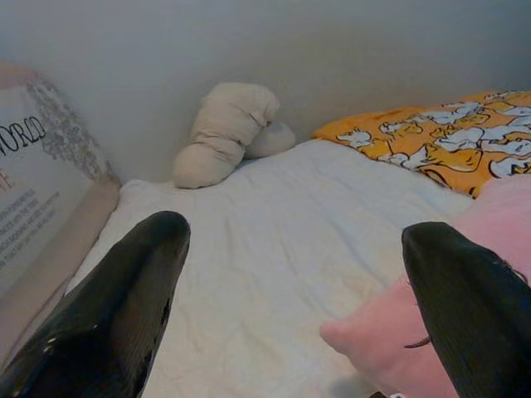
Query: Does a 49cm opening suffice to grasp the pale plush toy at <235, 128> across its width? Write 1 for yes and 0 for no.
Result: 1
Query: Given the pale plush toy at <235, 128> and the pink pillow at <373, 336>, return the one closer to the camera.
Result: the pink pillow
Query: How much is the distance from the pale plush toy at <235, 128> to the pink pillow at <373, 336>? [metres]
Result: 0.851m
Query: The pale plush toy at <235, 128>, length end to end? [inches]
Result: 13.9in
